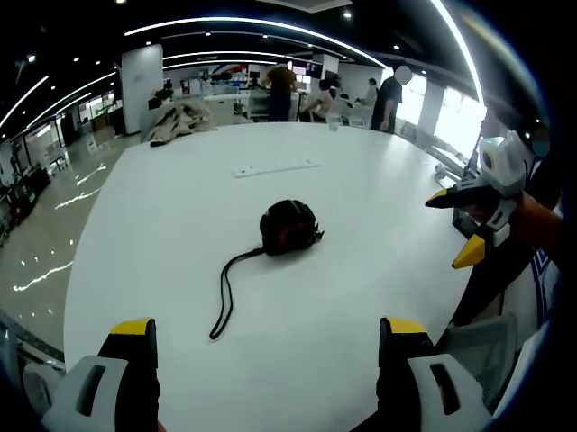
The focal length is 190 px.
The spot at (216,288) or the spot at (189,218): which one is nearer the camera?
spot at (216,288)
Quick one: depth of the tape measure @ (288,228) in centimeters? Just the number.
28.2
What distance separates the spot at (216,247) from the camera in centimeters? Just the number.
32.3
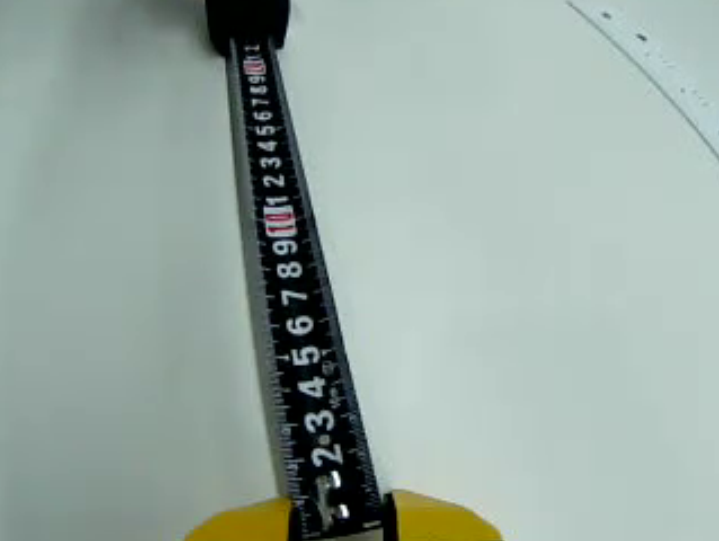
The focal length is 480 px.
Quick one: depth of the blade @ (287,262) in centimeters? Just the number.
15.6
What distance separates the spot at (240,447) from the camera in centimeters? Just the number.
13.4
